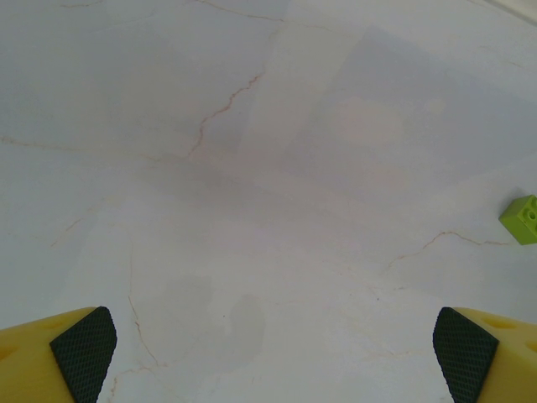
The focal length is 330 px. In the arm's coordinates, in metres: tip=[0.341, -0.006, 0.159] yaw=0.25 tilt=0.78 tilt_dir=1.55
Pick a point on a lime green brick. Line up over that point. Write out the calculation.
Lime green brick: pixel (518, 218)
Where the gripper would land: (221, 311)
Offset right in the image: about 0.253 m
Offset up in the image: about 0.073 m
Image right, in the arm's axes = (cos(yaw), sin(yaw)) = (cos(0.25), sin(0.25)) = (0.969, 0.247)
Image up, in the arm's axes = (-sin(yaw), cos(yaw)) = (-0.247, 0.969)
Move = offset right * image right + offset up * image up = 0.253 * (0.969, 0.247) + 0.073 * (-0.247, 0.969) = (0.227, 0.133) m
Target = tip + move = (0.341, -0.006) + (0.227, 0.133) = (0.568, 0.127) m
Length of the move = sqrt(0.227^2 + 0.133^2) = 0.263 m
Already lined up (within 0.02 m)? 0.263 >= 0.02, so no
